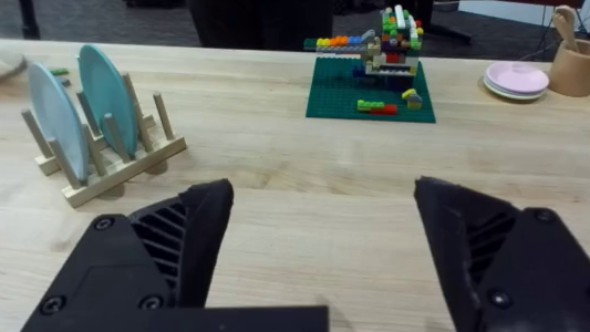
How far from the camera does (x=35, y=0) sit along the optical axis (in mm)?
3429

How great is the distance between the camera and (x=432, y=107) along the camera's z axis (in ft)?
1.684

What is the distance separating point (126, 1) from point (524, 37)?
9.787ft

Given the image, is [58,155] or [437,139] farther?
[437,139]

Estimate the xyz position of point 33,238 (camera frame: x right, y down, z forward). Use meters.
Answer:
(-0.231, 0.064, 0.376)

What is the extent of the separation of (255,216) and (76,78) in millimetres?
390

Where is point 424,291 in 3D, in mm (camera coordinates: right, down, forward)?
(103, 100, 317)

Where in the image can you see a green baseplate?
[369,89]

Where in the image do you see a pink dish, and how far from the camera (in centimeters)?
(516, 79), 53.0 centimeters

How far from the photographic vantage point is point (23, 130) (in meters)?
0.504

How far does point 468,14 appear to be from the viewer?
2.910m

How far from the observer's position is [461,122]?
1.596 feet

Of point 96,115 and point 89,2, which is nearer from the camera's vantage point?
point 96,115

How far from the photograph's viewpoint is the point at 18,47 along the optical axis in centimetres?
68.0

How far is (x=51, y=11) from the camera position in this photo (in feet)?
10.611

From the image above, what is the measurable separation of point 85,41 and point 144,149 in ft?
9.204

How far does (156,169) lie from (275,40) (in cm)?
68.1

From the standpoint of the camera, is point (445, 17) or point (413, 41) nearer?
point (413, 41)

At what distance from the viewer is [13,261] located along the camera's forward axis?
0.358 metres
